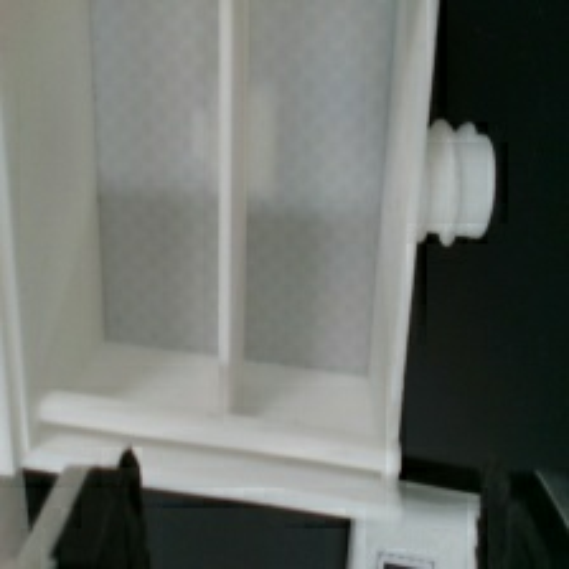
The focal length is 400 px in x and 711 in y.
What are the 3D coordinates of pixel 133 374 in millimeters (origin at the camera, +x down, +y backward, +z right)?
(23, -172, -66)

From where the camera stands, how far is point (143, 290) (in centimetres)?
18.3

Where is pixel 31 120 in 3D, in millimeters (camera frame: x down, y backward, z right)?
(-30, -133, -85)

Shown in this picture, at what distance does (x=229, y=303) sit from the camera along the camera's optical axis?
0.465ft

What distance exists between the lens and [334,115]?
16.7cm

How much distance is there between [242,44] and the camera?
149mm

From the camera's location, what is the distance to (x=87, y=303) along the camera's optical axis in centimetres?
17.2

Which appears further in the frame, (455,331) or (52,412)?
(455,331)

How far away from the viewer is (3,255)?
12.6 cm

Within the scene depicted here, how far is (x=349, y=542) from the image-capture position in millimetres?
203

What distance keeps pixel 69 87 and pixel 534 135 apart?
0.186 m

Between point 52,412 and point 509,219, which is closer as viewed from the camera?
point 52,412

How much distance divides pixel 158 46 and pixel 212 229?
47mm

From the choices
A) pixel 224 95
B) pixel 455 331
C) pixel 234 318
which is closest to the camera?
pixel 224 95

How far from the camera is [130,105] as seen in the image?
6.68 inches

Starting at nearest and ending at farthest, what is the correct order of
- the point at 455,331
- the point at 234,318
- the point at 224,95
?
the point at 224,95
the point at 234,318
the point at 455,331

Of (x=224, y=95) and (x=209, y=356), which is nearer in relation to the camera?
(x=224, y=95)

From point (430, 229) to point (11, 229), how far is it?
0.453ft

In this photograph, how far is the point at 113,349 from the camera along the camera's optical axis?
0.609 feet

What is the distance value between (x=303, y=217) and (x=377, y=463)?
0.223ft

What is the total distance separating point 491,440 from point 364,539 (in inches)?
2.59

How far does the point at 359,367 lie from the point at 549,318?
8.5cm

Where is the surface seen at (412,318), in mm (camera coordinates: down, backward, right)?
(10, -182, 56)
